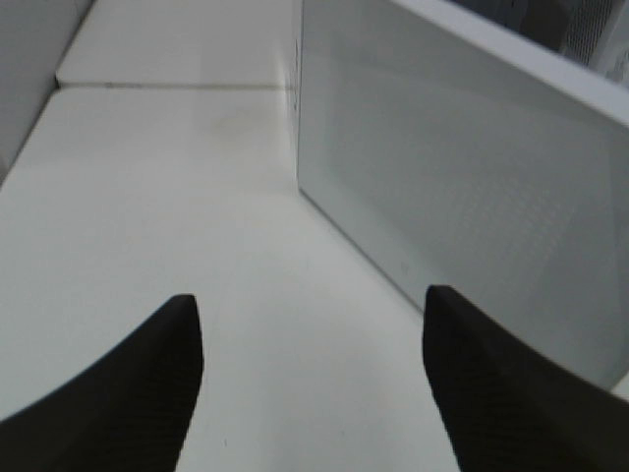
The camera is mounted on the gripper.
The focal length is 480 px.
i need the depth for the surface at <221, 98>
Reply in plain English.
That's 27.0 inches.
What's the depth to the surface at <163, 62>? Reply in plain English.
Depth: 30.0 inches.
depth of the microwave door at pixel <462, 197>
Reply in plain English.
Estimated at 13.0 inches.
